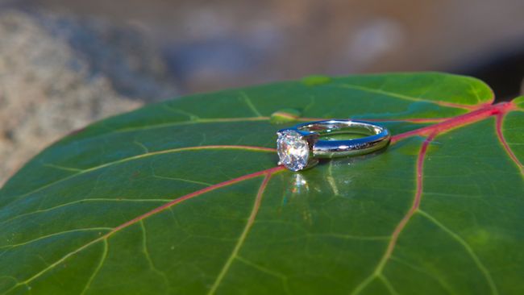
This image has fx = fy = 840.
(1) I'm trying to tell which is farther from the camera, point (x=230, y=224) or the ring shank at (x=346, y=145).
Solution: the ring shank at (x=346, y=145)
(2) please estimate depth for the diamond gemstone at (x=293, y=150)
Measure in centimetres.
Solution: 16.5 centimetres
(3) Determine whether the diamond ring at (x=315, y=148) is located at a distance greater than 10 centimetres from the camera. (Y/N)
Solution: Y
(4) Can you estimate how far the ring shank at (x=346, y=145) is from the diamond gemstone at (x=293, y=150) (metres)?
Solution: 0.014 metres
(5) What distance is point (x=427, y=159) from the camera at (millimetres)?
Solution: 165 millimetres
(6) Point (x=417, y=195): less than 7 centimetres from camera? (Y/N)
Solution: N
